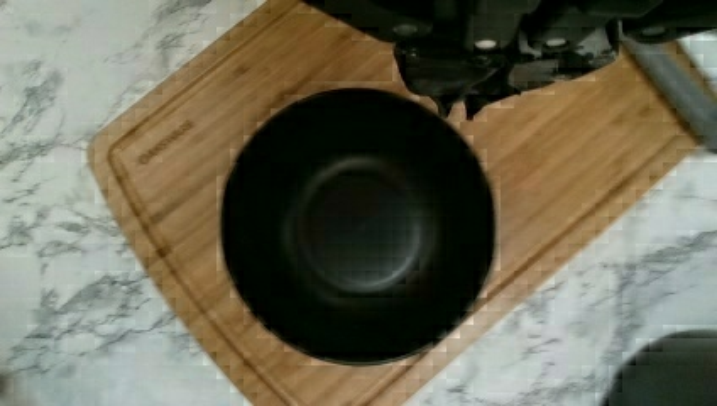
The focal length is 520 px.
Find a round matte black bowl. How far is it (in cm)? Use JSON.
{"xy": [359, 224], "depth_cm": 37.6}
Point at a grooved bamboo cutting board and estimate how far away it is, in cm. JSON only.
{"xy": [575, 142], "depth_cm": 38.7}
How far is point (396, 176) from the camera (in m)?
0.378
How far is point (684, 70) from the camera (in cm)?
40.2
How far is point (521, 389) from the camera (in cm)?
37.7
